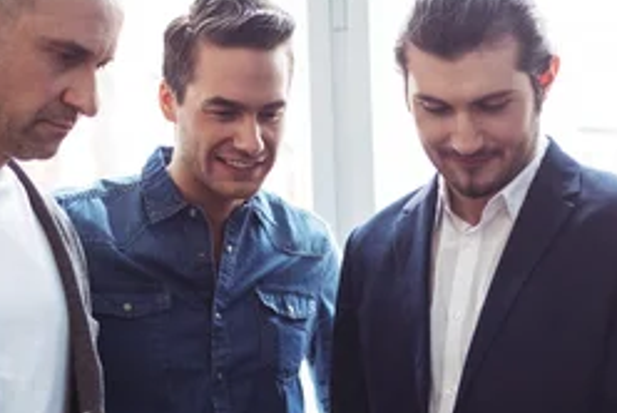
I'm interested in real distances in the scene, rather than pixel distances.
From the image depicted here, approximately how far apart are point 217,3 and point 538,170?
23.0 inches

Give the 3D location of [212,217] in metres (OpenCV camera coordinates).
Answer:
(-0.15, 0.02, 1.63)

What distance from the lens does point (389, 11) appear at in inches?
83.5

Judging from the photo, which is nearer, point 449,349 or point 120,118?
point 449,349

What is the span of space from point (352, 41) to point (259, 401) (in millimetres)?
818

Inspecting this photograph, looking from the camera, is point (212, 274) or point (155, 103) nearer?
point (212, 274)

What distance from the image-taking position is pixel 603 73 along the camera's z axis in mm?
2092

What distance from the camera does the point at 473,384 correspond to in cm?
127

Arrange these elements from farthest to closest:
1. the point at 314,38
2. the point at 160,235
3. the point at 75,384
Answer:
1. the point at 314,38
2. the point at 160,235
3. the point at 75,384

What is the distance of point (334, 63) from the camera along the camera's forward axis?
6.68ft

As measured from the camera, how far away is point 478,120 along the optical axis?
1399mm

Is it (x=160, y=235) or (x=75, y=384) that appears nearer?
(x=75, y=384)

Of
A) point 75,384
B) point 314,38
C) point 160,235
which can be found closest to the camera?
point 75,384

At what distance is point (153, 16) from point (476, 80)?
103cm

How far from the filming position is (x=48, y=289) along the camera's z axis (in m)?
1.37

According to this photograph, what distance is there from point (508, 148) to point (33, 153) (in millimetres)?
632

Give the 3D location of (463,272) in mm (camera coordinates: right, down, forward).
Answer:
(216, 91, 1390)

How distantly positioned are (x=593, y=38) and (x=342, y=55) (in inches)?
21.3

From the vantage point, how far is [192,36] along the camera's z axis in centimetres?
164

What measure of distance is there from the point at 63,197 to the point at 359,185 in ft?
1.89

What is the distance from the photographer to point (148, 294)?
1550 mm

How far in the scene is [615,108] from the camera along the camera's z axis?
6.80 ft

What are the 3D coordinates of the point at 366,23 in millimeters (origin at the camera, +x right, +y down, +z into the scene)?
(119, -363, 2041)
